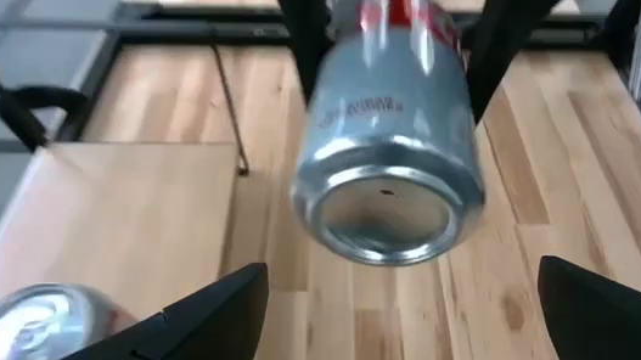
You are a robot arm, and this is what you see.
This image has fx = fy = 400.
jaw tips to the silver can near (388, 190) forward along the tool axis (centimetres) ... 2.1
